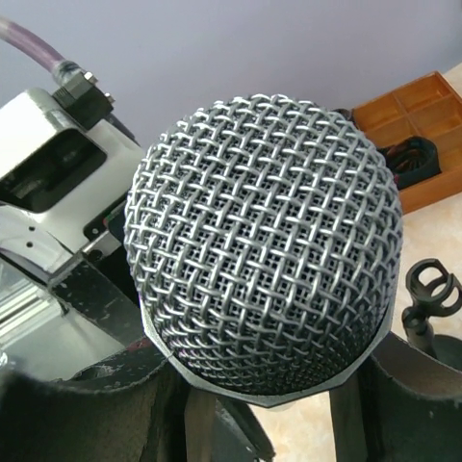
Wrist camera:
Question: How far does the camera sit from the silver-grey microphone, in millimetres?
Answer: 70 mm.

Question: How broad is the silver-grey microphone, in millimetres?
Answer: About 50 mm.

